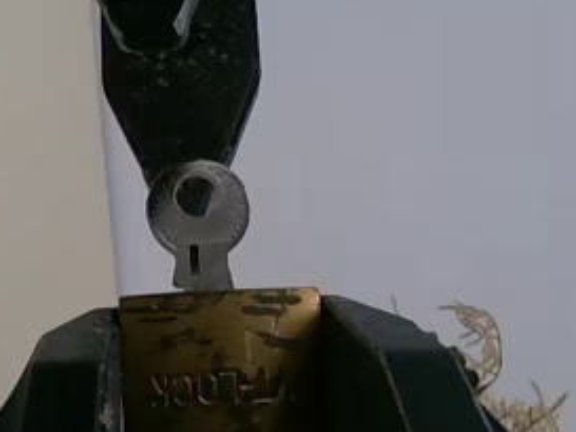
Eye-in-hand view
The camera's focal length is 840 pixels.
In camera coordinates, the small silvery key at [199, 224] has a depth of 10.9 cm.
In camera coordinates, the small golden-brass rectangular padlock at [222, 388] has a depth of 9.6 cm.
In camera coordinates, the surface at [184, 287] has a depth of 10.7 cm.
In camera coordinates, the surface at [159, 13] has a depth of 8.8 cm.
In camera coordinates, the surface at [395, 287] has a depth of 61.8 cm.
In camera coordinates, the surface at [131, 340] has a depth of 9.6 cm.
